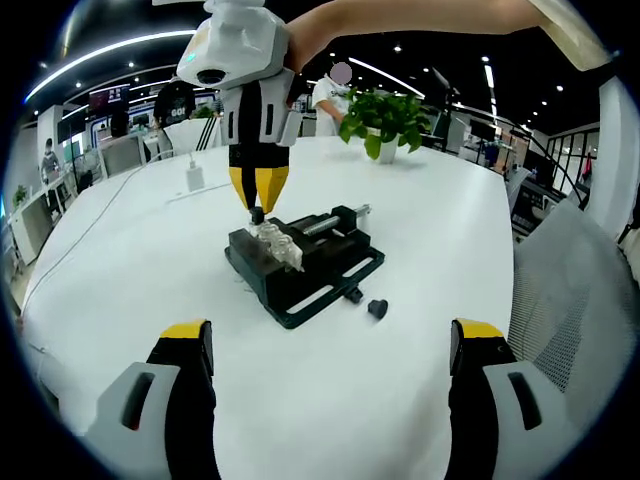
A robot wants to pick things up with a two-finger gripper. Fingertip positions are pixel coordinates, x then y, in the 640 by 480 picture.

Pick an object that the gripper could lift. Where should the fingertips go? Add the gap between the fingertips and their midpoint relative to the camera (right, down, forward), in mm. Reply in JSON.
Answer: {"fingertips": [[353, 319], [398, 302]], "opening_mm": 51, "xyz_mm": [47, 73, 184]}

